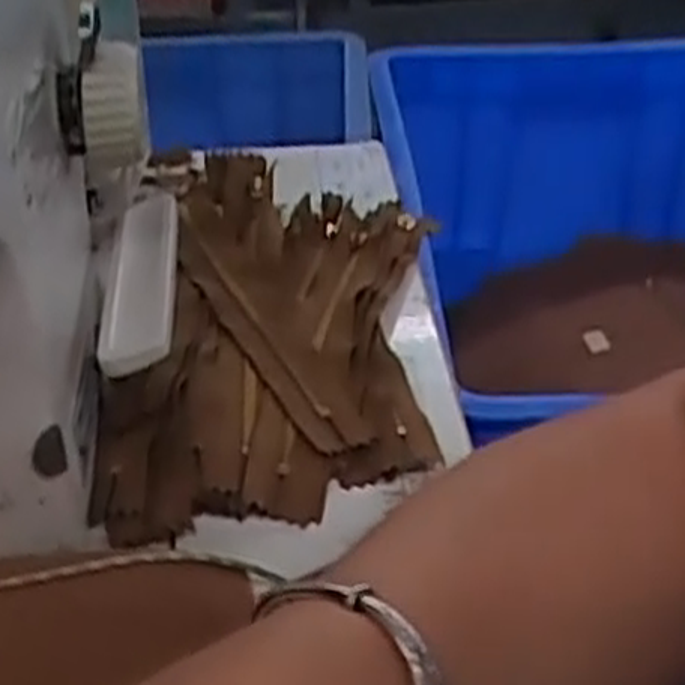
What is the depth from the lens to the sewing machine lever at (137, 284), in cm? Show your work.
Edge pixels: (154, 194), (130, 375)
Actual size across the line of sight ≈ 6.7 cm
Size in pixels = √((154 - 130)² + (375 - 194)²) = 183 px
Focal length ≈ 1150 px
Distance from the camera = focal length × actual size / size in pixels = 1150 × 6.7 / 183 = 42.1 cm
